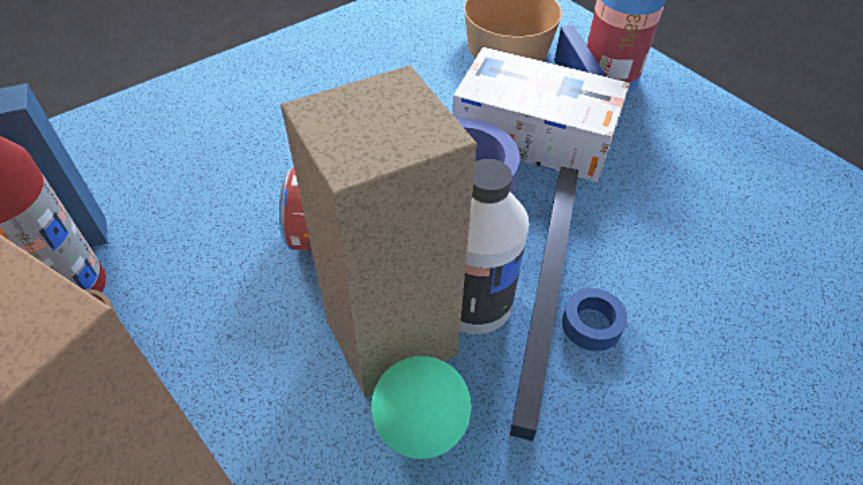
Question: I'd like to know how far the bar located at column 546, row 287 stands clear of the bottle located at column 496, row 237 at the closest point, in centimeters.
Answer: 1.7

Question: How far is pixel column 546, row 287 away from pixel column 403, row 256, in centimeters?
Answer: 19.5

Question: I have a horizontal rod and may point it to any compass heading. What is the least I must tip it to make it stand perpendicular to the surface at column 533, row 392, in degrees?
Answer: 90

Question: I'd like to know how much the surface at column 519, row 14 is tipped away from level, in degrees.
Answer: 80

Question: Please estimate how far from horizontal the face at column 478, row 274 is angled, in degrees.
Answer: 90

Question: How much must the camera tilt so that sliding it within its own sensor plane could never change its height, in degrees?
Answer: 39

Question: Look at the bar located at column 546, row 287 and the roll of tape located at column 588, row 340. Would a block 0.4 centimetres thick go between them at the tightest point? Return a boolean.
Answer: True

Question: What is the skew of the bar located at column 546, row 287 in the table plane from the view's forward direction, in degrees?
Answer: 14

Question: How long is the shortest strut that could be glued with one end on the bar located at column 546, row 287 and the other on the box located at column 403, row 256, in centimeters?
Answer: 5.3

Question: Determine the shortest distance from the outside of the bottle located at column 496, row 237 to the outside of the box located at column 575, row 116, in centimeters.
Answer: 15.1

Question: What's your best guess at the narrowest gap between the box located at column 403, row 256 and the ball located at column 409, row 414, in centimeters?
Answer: 0.5

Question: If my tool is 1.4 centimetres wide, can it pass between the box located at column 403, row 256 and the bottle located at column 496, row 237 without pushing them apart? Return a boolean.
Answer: False

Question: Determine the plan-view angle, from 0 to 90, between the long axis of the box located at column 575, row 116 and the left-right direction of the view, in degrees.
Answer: 22

